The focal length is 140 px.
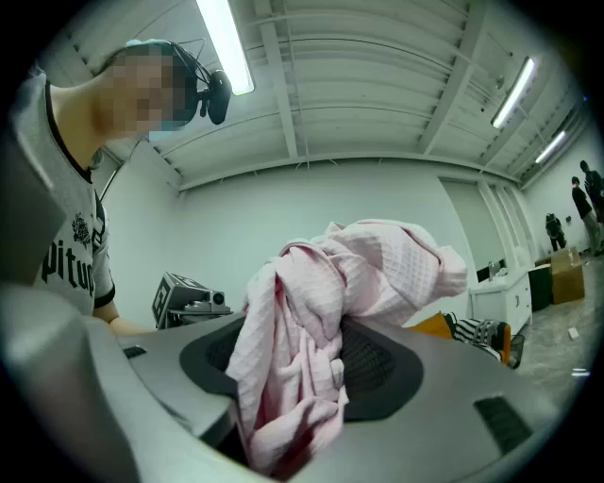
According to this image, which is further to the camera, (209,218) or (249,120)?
(209,218)

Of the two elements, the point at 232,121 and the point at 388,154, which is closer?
the point at 232,121

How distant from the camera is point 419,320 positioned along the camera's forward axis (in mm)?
902

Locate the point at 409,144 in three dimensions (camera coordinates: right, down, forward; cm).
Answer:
(156.5, -141.4, 156.7)

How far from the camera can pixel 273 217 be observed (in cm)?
151.1

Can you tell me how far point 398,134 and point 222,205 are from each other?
2.56 meters

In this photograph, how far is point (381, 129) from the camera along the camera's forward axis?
1.42 m

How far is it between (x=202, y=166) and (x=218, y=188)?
0.43 m

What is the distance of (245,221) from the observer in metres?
1.53

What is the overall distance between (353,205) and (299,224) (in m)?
0.62

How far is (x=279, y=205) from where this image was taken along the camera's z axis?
157.1cm

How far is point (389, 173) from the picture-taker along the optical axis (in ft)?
5.35

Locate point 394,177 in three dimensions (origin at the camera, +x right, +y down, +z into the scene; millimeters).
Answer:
(1198, -828, 1594)

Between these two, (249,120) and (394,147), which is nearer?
(249,120)

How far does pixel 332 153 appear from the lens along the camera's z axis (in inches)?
63.47

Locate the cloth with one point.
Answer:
[349,274]

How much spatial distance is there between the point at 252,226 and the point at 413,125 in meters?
2.45

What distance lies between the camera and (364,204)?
4.806 feet
